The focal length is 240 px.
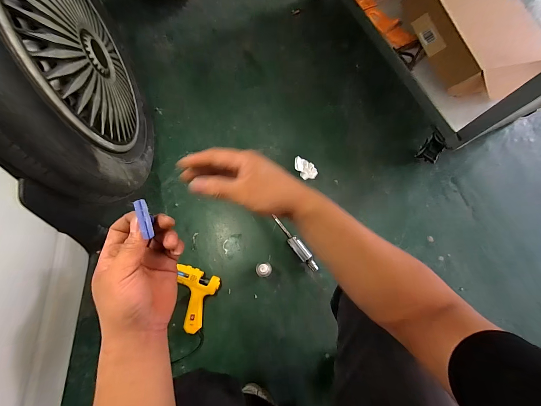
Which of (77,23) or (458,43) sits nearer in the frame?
(77,23)

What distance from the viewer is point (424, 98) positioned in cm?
72.0

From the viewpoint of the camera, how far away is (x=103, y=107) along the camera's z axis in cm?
52.2

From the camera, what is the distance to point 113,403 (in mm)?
230

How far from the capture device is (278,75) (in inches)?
35.92

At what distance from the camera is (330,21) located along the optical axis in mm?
936

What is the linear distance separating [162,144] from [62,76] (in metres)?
0.40

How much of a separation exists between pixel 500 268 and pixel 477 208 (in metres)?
0.18

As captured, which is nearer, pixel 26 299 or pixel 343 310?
pixel 26 299

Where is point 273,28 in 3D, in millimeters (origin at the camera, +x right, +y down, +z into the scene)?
(12, -705, 955)

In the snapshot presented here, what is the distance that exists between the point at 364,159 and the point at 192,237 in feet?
2.01

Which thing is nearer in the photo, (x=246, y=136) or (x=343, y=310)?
(x=343, y=310)

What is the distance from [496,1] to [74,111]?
3.949 ft

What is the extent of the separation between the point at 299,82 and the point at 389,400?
0.93 m

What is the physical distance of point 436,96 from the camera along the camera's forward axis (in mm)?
722

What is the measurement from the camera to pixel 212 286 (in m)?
0.68

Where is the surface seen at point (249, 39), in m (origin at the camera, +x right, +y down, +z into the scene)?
(-0.084, -0.654, 0.945)

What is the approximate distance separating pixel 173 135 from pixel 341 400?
0.85 metres

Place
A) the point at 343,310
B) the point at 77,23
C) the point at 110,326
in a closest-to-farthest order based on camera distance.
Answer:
the point at 110,326 < the point at 343,310 < the point at 77,23

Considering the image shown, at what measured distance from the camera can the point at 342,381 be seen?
1.283ft

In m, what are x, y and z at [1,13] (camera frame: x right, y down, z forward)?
(-0.391, -0.275, 0.343)

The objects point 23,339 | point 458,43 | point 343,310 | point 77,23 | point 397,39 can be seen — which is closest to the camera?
point 23,339

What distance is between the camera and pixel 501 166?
805mm
